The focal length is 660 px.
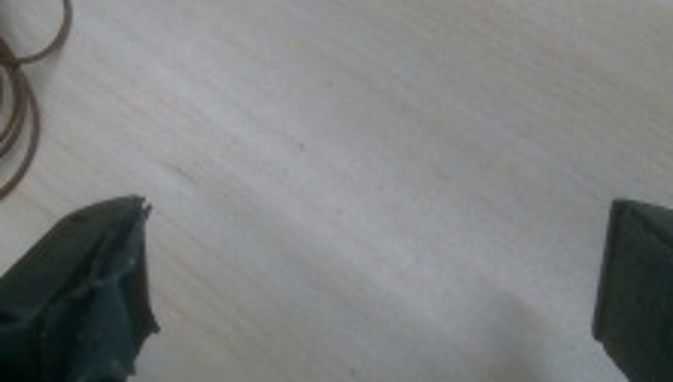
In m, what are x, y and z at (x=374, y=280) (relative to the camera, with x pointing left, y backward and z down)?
(-0.007, -0.127, 0.017)

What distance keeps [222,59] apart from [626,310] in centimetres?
9.4

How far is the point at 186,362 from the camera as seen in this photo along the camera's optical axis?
0.399 feet

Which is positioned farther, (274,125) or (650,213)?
(274,125)

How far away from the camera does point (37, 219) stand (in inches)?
5.13

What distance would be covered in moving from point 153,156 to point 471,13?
7.6 centimetres

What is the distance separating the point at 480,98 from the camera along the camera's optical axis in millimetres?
141

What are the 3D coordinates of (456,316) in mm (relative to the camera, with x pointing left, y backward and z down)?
(-22, -126, 24)

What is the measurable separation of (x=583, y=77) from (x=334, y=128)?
0.180ft

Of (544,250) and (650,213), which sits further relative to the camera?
(544,250)

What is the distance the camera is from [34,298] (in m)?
0.07

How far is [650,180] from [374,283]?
0.198 ft

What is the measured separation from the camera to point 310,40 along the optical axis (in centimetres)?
14.5

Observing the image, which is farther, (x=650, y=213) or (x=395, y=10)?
(x=395, y=10)

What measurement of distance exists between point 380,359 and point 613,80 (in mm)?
78

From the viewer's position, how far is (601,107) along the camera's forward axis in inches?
5.56

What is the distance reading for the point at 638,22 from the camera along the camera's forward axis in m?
0.15

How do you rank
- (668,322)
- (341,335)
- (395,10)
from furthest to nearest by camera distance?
(395,10) → (341,335) → (668,322)

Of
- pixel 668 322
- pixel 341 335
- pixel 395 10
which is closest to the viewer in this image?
pixel 668 322

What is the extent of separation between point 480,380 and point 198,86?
0.270 feet

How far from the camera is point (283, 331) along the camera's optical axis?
0.406ft

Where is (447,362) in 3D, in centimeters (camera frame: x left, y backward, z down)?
(-2.0, -12.3, 3.2)

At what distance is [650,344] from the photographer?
0.285ft
